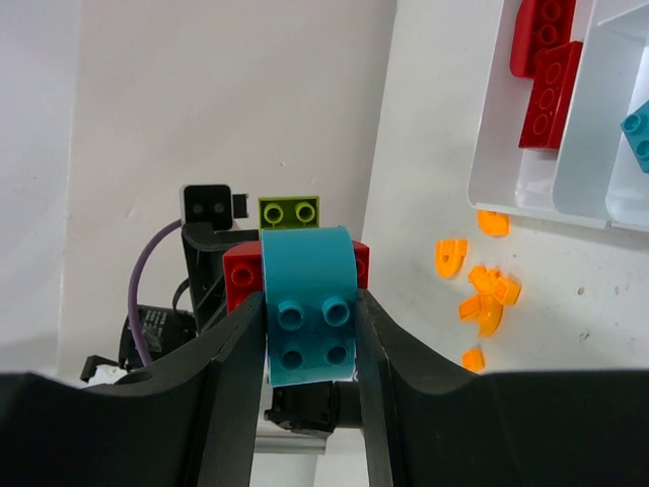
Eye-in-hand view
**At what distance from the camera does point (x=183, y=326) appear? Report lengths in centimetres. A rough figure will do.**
Around 35cm

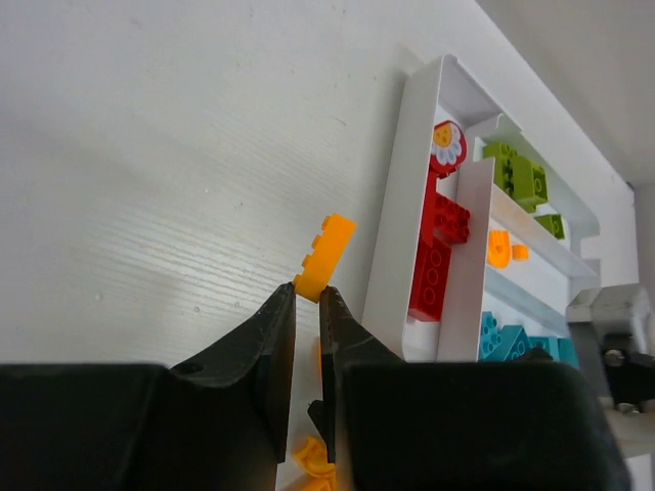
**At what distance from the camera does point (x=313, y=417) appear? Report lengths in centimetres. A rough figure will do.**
Around 25cm

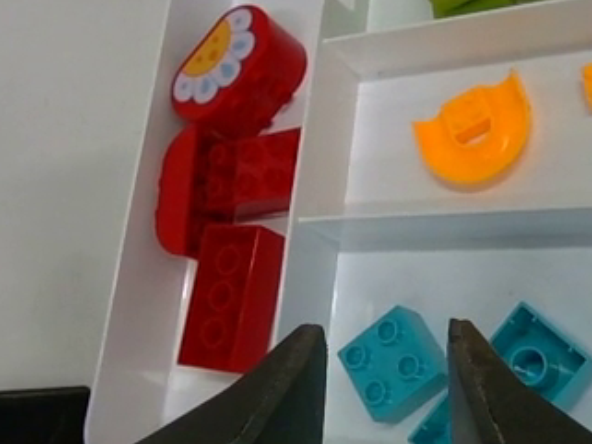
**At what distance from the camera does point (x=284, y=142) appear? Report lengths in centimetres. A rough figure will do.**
Around 33cm

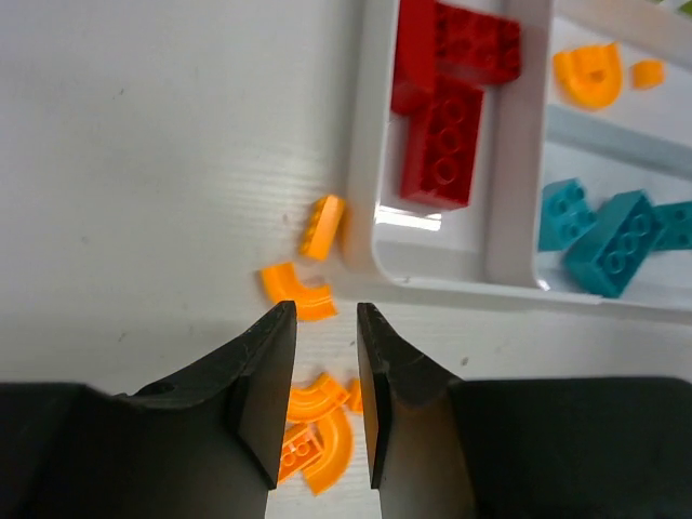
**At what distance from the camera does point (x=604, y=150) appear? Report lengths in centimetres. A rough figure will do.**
Around 27cm

